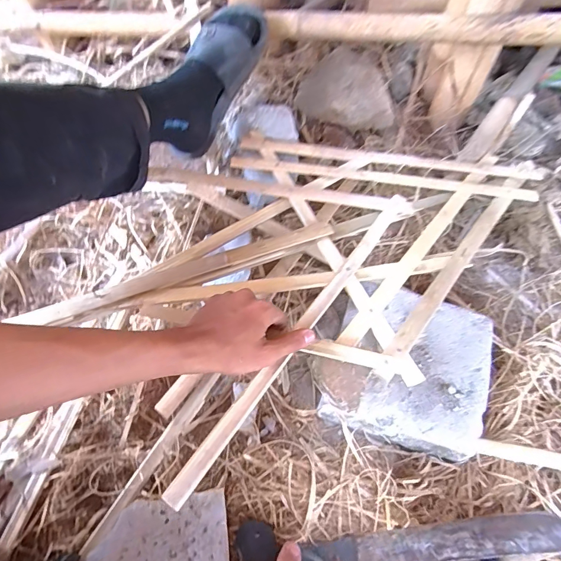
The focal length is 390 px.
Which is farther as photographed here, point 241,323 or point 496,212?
point 496,212

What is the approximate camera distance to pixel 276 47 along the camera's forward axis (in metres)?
0.844

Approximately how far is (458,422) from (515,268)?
36.1cm

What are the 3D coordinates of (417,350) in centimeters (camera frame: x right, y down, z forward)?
(18.4, 9.4, 53.0)

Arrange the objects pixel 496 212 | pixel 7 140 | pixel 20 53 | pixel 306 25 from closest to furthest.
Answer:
pixel 7 140 < pixel 496 212 < pixel 306 25 < pixel 20 53

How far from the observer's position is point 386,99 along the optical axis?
31.08 inches

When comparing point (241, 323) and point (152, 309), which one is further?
point (152, 309)

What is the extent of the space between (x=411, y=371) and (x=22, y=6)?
1.042 metres

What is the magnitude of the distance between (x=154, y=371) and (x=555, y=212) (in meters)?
0.778

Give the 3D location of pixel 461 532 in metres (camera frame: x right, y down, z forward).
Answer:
(0.209, 0.292, 0.456)

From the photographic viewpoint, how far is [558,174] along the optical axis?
80.4 centimetres

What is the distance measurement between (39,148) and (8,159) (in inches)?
1.58

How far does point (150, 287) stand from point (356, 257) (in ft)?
0.904

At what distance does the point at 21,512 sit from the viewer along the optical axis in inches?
18.72

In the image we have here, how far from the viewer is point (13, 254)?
645mm

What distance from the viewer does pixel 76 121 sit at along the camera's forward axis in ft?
1.560

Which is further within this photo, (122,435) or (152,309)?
(122,435)

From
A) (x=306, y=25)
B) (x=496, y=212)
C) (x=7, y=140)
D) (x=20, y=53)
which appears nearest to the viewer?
(x=7, y=140)

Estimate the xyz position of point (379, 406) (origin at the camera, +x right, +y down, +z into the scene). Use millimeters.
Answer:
(124, 157, 493)

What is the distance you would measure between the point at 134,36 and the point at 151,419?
77.0 cm

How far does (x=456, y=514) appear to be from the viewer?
1.573 ft

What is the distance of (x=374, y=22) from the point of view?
670 millimetres

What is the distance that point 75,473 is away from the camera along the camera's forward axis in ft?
1.639
